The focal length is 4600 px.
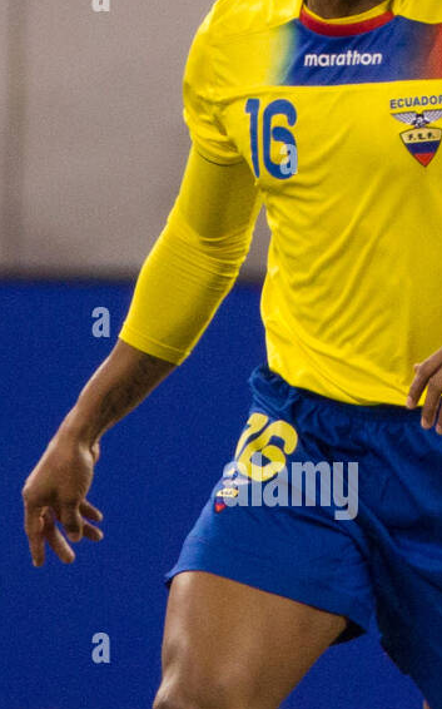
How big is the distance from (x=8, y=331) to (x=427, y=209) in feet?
32.7

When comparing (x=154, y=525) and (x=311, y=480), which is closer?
(x=311, y=480)

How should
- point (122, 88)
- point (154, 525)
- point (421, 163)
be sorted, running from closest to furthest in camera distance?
point (421, 163)
point (154, 525)
point (122, 88)

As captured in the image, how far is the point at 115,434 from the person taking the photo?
1618 centimetres

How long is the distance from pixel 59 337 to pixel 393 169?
9921 millimetres

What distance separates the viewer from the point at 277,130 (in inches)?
262

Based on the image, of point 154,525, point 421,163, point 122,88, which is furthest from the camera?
point 122,88

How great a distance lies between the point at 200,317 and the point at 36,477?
39 cm

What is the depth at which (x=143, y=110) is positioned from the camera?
2044 cm

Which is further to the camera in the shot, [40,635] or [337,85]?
[40,635]

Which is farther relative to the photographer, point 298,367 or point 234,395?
point 234,395

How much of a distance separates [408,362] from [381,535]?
0.86 ft

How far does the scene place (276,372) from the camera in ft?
22.7

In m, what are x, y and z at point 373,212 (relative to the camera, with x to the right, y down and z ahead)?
(0.22, -0.20, 6.61)

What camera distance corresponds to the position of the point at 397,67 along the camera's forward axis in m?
6.56

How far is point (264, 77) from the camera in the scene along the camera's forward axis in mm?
6721

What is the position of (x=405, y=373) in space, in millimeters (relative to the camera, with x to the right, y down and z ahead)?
(265, 28, 6630)

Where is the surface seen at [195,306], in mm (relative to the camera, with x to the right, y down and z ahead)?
(-39, -76, 7241)

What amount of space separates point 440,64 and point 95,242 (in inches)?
550

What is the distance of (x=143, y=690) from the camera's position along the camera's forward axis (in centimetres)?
1642

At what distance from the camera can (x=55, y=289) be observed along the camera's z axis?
1652 centimetres

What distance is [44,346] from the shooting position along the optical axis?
16.4 metres

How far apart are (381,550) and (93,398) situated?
773mm
